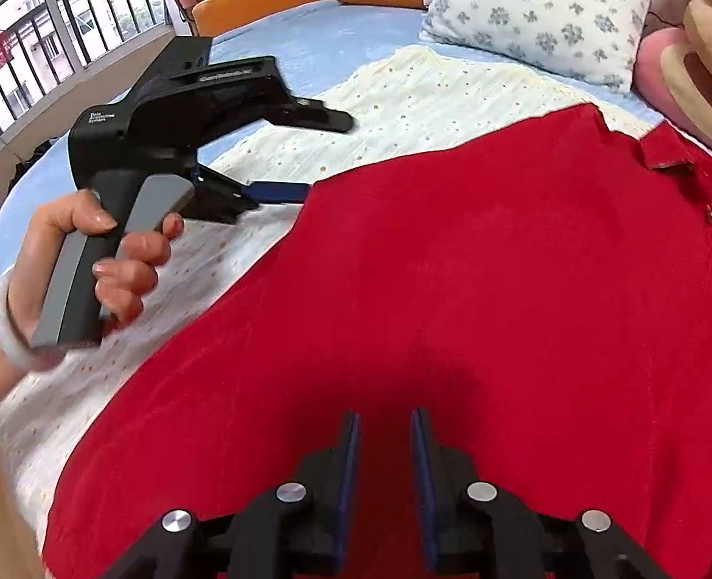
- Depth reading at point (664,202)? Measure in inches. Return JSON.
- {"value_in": 9.4}
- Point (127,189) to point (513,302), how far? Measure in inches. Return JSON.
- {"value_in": 9.0}
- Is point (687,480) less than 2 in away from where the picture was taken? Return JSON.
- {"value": false}
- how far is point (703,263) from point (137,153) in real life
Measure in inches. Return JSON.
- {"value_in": 15.8}
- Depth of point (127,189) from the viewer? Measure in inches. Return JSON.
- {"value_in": 7.2}
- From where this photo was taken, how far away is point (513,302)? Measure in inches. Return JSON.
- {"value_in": 7.4}
